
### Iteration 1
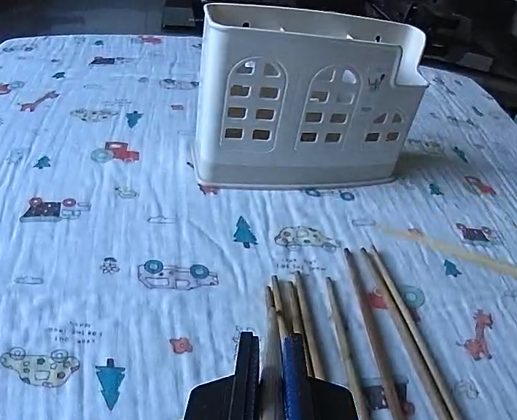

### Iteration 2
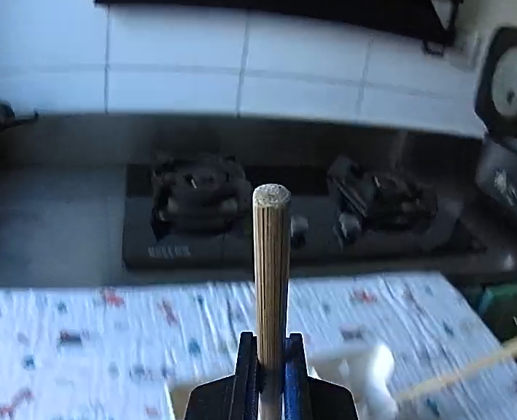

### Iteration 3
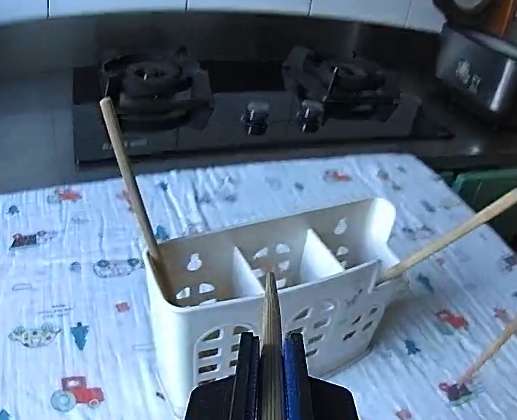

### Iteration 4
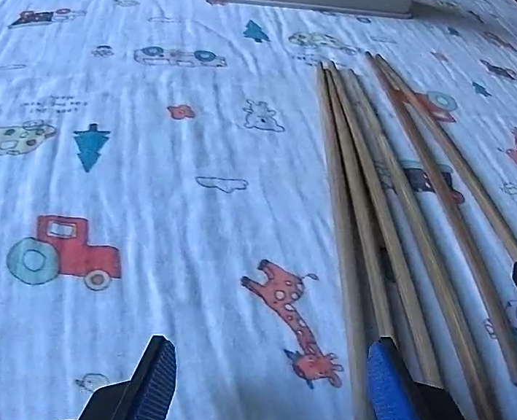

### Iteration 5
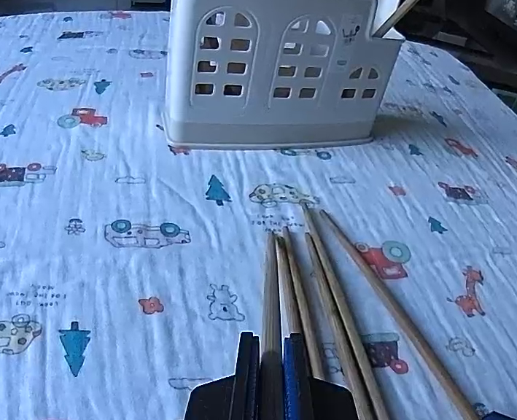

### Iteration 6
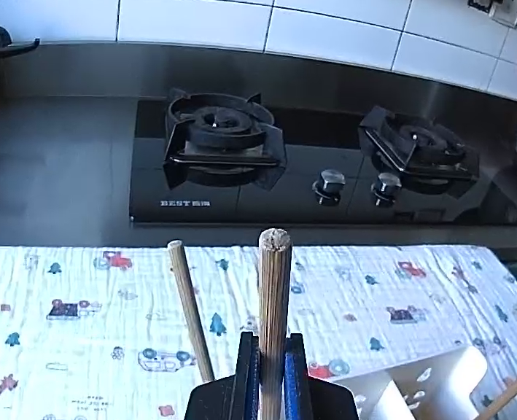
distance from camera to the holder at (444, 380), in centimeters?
29.5 centimetres
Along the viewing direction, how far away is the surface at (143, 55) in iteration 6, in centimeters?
90.2 centimetres
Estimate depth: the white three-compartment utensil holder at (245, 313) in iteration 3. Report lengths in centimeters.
26.1 centimetres
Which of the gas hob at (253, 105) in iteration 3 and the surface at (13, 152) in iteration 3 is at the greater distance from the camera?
the gas hob at (253, 105) in iteration 3
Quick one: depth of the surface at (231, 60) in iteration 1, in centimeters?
30.9 centimetres
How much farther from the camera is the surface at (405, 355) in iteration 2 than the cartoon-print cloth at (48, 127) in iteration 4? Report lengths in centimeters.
36.0 centimetres
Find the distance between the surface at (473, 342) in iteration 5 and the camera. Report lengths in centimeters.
26.0 centimetres
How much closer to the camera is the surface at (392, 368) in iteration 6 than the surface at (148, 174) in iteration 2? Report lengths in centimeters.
74.7 centimetres
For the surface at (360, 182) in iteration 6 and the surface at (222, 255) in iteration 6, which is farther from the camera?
the surface at (360, 182) in iteration 6
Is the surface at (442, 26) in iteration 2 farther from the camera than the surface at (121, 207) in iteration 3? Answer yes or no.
yes
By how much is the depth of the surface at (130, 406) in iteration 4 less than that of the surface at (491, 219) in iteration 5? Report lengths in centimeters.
28.5 centimetres
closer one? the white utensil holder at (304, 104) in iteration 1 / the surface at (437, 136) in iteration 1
the white utensil holder at (304, 104) in iteration 1
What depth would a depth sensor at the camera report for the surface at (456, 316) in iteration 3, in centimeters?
45.2 centimetres
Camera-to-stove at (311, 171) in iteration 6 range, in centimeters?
79.4 centimetres
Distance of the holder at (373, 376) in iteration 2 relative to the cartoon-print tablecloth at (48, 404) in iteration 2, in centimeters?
34.9 centimetres
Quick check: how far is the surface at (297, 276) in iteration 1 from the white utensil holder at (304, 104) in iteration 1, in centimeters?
13.2 centimetres
